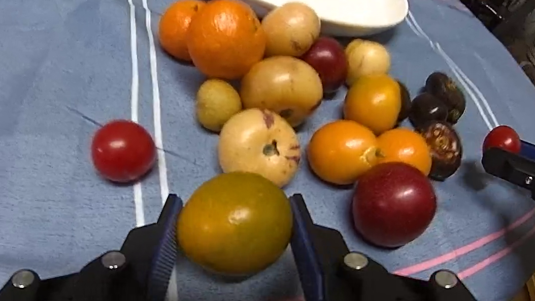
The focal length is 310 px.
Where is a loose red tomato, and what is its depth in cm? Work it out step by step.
Position in the image: (123, 150)
Edge pixels: (123, 119), (123, 183)
Size in pixels = 183 − 119 = 64 px
Actual size ≈ 3.0 cm
Distance from the camera = focal length × actual size / size in pixels = 310 × 3.0 / 64 = 14.5 cm
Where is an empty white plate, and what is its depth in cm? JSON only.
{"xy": [335, 27], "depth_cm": 22.4}
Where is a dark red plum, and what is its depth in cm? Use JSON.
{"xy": [394, 202], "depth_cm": 12.0}
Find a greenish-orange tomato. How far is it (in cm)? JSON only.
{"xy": [233, 231], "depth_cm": 9.5}
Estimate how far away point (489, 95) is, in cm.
25.7
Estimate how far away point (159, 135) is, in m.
0.168
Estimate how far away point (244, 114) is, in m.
0.149
